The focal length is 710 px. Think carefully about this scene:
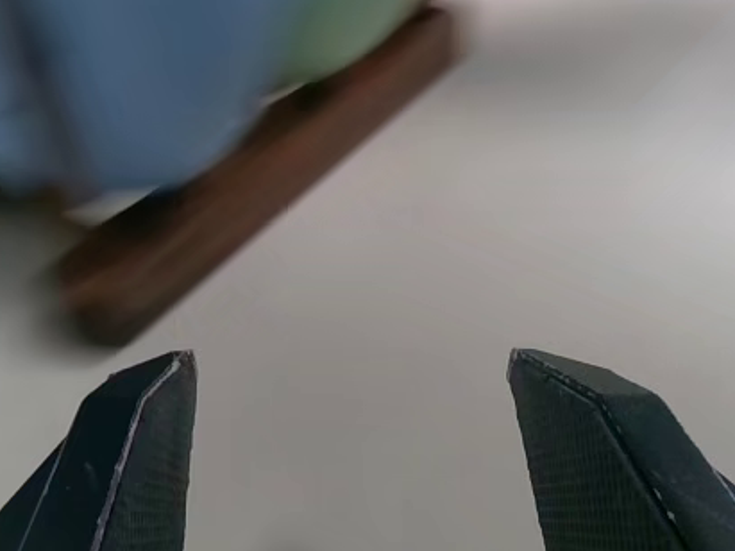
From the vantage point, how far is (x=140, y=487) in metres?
0.070

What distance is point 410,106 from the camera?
0.888 ft

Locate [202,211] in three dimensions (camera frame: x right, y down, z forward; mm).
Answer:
(-45, -17, 192)

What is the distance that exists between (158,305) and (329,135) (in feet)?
0.272

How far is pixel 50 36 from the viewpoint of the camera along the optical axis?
5.35 inches

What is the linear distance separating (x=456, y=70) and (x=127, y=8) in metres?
0.182

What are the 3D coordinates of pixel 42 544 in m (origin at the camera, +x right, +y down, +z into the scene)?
(-0.029, 0.024, 0.059)

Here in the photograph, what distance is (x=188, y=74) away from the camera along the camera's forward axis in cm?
14.3

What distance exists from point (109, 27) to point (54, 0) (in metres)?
0.011

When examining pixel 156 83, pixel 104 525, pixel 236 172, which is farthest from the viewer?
pixel 236 172

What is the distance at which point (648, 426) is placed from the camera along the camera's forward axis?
76 mm

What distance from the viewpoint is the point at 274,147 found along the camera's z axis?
21.4cm

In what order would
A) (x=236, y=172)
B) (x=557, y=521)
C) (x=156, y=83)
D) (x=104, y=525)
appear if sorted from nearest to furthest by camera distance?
(x=104, y=525)
(x=557, y=521)
(x=156, y=83)
(x=236, y=172)

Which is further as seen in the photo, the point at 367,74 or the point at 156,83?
the point at 367,74

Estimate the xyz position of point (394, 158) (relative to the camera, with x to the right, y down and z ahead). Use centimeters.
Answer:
(0.8, -4.0, 24.5)

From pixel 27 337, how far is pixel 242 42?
0.100 m

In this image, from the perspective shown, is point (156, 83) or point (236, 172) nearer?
point (156, 83)

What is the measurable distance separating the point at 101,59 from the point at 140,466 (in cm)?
9.7

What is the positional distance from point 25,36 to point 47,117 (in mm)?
19

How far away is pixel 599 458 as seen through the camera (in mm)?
77

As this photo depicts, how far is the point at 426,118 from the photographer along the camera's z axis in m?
0.264

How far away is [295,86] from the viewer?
0.240 m
